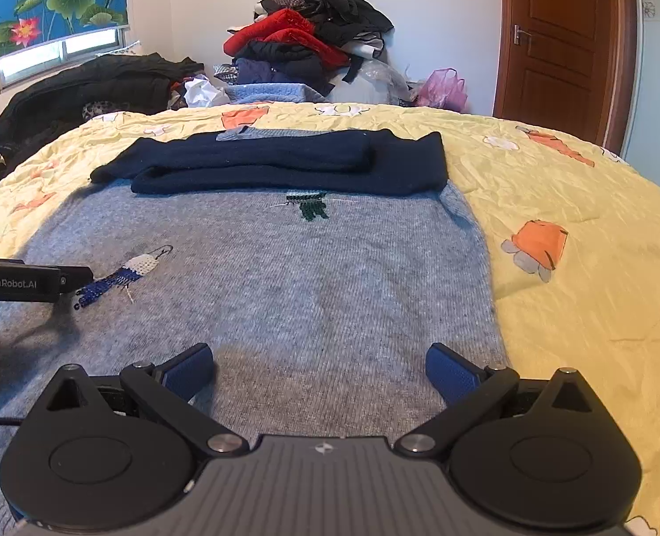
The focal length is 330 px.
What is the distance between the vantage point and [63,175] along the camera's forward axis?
1.269ft

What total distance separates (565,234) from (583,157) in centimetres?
37.5

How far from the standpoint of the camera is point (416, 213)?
0.255m

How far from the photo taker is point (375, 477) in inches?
1.86

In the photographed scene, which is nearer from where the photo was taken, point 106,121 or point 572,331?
point 572,331

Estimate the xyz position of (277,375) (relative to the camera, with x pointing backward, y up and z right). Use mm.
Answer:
(-138, -47, -23)

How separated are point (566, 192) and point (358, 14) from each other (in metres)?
1.993

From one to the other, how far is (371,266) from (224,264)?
9.1 cm

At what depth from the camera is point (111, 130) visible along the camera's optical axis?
571 millimetres

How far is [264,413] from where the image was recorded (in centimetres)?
12.3

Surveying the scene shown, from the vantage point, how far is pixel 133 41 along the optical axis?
186.2 cm

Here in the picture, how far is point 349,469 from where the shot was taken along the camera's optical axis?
1.95 inches

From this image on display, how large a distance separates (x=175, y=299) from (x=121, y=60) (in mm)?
994

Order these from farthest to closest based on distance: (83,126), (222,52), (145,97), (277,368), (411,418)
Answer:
(222,52) → (145,97) → (83,126) → (277,368) → (411,418)

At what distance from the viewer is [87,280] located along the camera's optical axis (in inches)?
7.16

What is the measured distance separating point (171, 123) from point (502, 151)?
2.015 ft

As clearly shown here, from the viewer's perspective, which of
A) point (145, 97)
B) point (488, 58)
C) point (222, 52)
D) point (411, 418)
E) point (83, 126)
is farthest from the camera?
point (222, 52)

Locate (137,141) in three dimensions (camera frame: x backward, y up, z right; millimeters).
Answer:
(-409, 192, -288)

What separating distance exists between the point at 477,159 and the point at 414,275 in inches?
10.49

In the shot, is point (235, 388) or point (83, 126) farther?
point (83, 126)

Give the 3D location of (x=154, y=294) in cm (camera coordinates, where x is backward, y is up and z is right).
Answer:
(-17.9, -1.6, -10.6)

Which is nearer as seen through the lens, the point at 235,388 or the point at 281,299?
the point at 235,388

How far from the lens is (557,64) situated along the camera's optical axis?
1495 mm
